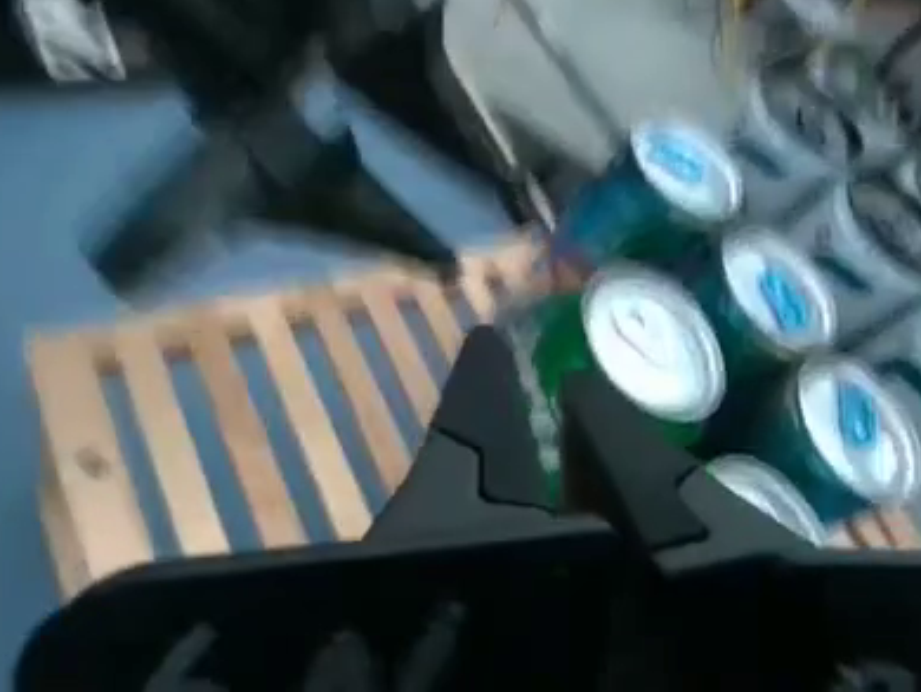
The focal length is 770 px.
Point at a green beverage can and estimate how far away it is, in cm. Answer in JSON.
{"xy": [664, 194], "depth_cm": 28.9}
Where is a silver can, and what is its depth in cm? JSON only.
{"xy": [867, 232], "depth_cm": 29.5}
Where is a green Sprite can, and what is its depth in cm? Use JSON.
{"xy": [626, 329], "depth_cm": 25.3}
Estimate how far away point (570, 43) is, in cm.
242.7
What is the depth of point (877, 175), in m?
0.321
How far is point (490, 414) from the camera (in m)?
0.086
